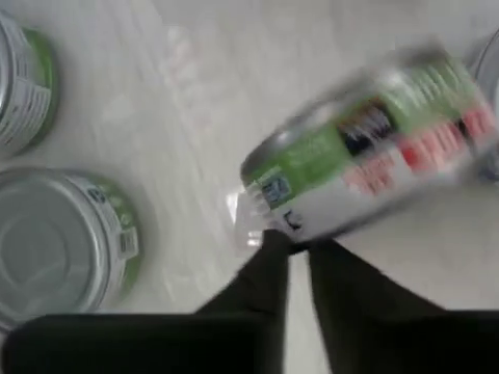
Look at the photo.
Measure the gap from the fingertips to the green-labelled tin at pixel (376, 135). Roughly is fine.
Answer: 5 cm
